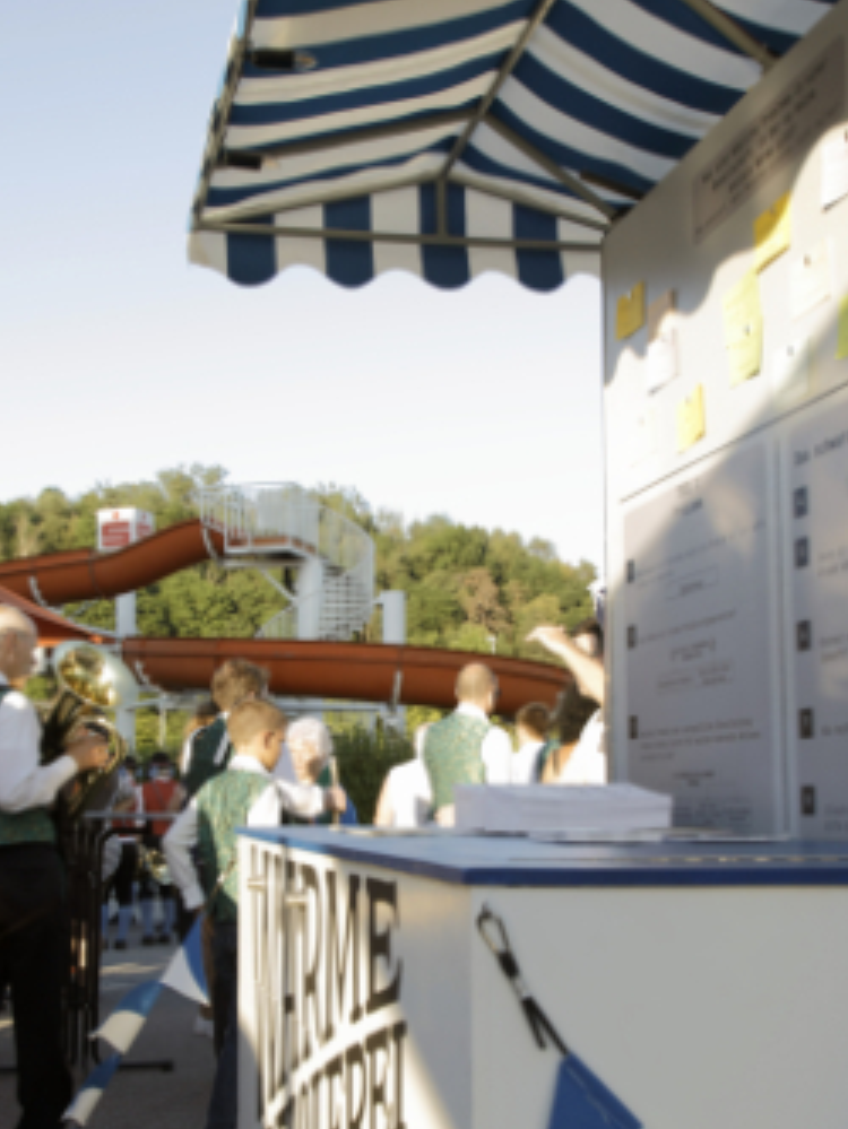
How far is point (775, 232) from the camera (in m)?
3.10
